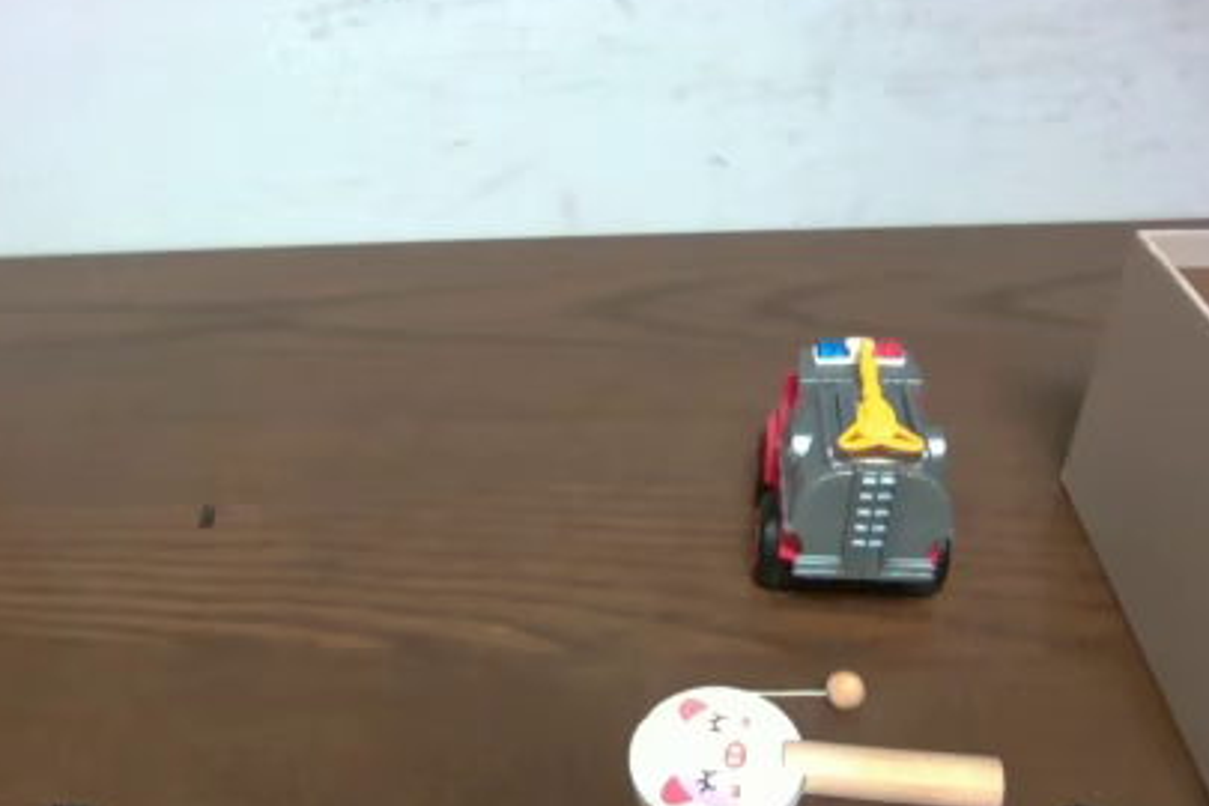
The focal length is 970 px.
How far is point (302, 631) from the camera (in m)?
0.350
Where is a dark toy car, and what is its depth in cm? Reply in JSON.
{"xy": [858, 470], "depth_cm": 30.1}
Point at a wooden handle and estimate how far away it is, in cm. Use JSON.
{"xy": [908, 777], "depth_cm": 27.1}
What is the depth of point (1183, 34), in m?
0.514
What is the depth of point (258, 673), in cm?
33.5
